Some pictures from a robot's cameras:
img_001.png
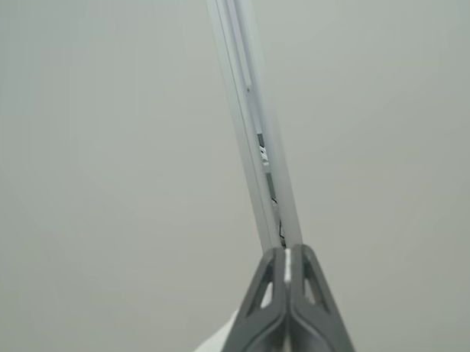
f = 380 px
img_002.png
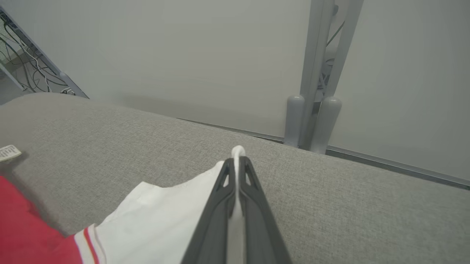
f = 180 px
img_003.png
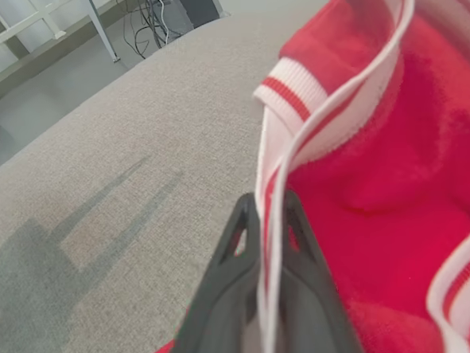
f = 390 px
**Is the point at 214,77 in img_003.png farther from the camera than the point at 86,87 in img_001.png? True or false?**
False

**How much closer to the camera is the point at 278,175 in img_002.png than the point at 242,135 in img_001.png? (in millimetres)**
541 mm

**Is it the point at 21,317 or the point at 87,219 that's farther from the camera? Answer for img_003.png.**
The point at 87,219

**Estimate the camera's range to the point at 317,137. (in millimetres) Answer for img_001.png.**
About 670 mm

